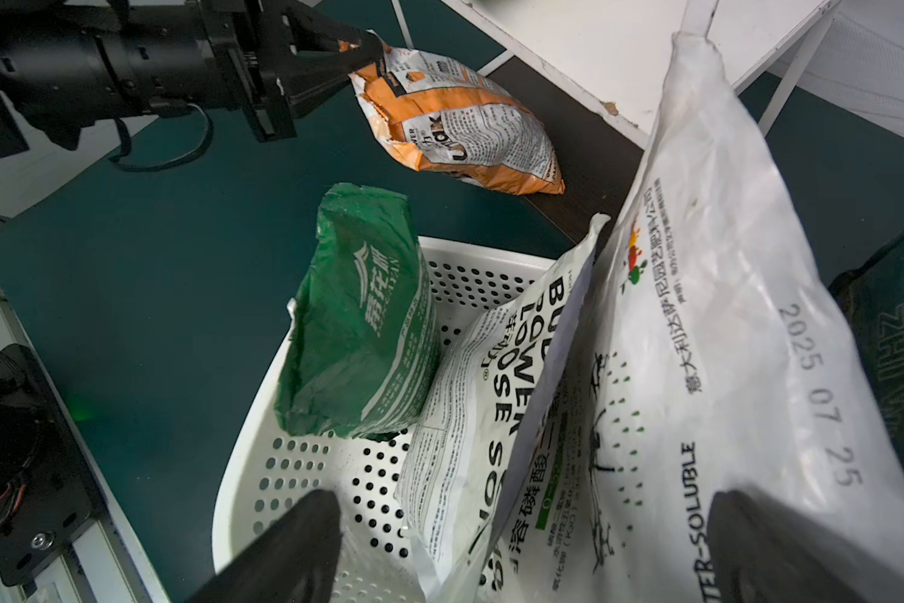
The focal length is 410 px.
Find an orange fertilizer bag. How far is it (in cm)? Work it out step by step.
Location: (450, 122)
Endpoints: (356, 94), (551, 143)
Size in the image = √((551 - 356)² + (143 - 94)²) = 201 px
True size ≈ 16.1 cm
Depth = focal length · true size / size in the image = 410 · 16.1 / 201 = 32.8 cm
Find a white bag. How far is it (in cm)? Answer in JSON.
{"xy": [713, 394], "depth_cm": 10.7}
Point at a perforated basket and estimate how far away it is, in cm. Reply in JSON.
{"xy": [279, 465], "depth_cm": 28.5}
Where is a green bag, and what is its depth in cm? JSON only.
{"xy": [364, 338], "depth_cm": 21.2}
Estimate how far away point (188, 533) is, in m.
0.324
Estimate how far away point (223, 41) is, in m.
0.228
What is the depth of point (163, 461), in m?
0.348
